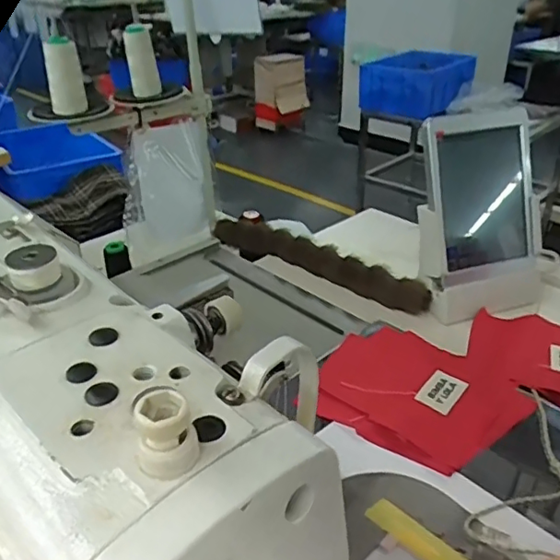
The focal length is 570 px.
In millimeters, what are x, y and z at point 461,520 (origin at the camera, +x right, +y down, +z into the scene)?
(146, 193, 458)

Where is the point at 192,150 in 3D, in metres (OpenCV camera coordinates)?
(-0.152, -0.226, 0.998)

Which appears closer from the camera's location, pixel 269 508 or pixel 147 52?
pixel 269 508

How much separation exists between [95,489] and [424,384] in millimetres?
455

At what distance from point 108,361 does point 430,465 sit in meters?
0.366

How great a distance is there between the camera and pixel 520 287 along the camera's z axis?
0.773 meters

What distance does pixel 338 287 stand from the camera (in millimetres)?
781

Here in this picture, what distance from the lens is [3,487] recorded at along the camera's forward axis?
196 mm

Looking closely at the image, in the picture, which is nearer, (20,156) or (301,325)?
(301,325)

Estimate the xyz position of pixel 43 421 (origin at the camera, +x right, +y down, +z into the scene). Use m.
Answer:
(-0.083, 0.050, 0.201)

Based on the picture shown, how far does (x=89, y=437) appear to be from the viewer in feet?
0.641

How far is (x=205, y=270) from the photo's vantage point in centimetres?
81.3

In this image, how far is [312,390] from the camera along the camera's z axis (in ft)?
0.807

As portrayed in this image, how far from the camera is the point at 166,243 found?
1036mm

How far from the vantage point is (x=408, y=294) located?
29.14 inches

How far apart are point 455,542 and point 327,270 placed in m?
0.422

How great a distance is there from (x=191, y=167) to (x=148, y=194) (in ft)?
0.290

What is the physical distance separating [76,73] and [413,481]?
2.368 ft

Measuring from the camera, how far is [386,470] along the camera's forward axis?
0.503 m

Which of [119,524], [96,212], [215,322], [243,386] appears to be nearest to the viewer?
[119,524]

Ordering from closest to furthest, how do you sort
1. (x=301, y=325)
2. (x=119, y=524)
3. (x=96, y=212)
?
(x=119, y=524) < (x=301, y=325) < (x=96, y=212)

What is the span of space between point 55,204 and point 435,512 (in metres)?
1.446

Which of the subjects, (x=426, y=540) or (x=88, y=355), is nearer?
(x=88, y=355)
